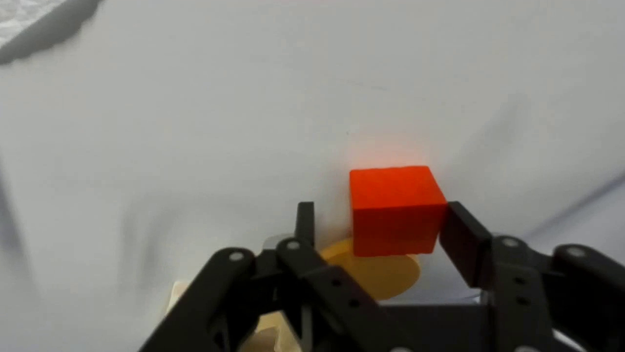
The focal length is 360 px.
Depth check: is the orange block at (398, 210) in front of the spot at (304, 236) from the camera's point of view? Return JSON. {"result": false}
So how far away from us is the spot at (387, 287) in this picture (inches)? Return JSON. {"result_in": 8.9}
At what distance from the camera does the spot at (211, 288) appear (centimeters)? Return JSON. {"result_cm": 10.0}
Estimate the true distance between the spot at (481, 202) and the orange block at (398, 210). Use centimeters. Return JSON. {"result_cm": 6.9}
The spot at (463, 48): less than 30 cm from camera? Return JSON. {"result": true}
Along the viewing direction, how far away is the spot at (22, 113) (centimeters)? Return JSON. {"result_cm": 15.3}
